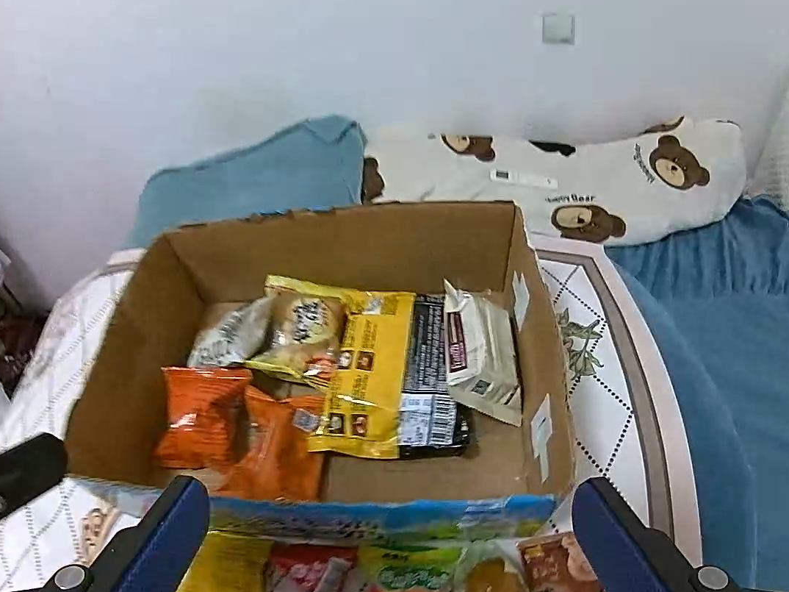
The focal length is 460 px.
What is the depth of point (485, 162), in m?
1.025
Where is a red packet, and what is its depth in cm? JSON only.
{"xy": [316, 570], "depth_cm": 30.0}
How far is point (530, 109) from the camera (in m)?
1.001
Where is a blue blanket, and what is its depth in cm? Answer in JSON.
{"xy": [782, 382], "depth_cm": 63.4}
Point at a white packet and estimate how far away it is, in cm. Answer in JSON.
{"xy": [481, 353], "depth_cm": 32.8}
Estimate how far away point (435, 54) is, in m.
0.925
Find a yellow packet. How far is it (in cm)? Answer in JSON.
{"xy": [367, 368], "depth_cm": 34.5}
